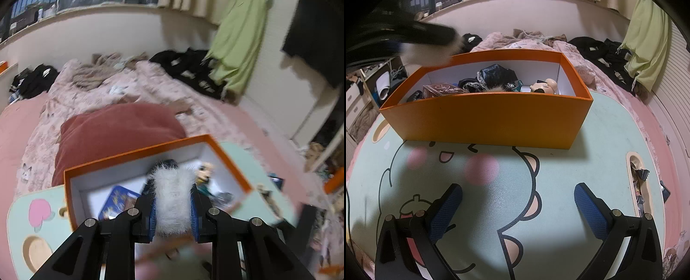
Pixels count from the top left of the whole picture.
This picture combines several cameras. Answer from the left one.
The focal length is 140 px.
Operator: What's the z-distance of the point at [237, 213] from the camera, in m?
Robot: 0.230 meters or so.
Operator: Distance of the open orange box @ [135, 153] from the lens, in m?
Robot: That's 0.206 meters.
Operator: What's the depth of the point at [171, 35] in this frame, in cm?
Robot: I'd estimate 97.5 centimeters.
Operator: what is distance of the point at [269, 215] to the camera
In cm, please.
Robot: 23.3 centimeters, roughly.
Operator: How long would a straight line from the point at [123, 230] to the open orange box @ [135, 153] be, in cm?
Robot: Around 15.3 centimeters, point to point.
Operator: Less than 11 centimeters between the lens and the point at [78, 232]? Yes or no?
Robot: Yes.
